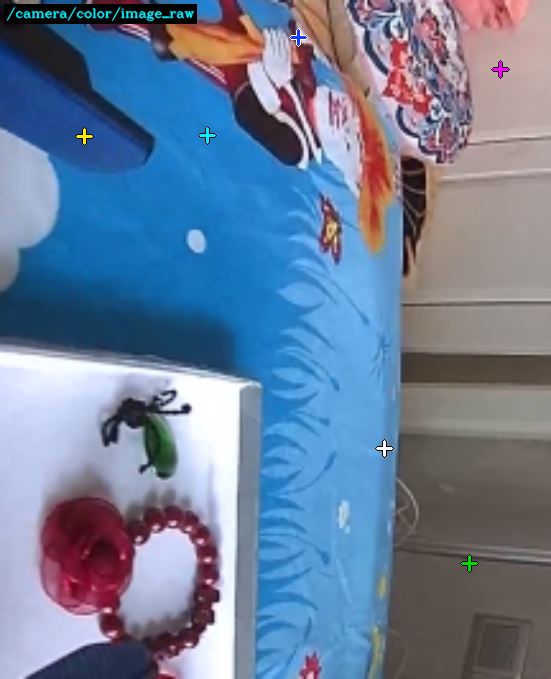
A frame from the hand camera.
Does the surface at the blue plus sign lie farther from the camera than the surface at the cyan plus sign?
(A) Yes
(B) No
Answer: A
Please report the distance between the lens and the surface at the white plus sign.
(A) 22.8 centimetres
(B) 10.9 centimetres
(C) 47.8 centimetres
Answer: C
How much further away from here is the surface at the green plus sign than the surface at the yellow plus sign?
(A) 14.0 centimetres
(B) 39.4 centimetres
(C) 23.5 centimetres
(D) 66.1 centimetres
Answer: D
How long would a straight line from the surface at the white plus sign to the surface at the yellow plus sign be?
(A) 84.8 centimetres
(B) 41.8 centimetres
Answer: B
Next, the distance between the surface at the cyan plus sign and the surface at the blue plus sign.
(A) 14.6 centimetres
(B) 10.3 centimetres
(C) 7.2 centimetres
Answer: A
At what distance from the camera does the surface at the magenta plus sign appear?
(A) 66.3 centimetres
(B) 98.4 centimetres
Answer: B
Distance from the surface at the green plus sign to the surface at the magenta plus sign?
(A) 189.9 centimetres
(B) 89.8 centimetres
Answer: B
